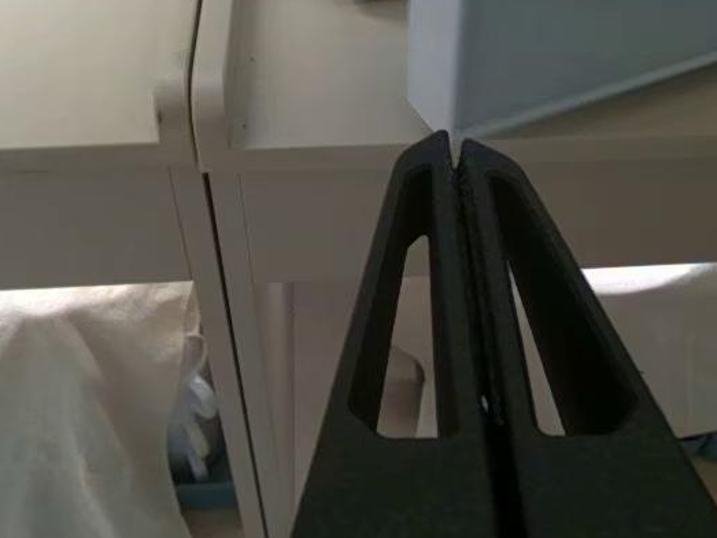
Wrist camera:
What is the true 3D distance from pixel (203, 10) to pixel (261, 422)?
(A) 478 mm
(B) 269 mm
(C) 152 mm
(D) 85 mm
(B)
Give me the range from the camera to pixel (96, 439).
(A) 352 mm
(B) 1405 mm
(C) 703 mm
(C)
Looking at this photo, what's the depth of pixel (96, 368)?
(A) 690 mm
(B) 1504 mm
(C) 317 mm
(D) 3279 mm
(A)
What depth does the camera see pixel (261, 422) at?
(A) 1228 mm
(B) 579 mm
(B)
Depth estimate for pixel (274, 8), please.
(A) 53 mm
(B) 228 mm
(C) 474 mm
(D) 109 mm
(C)
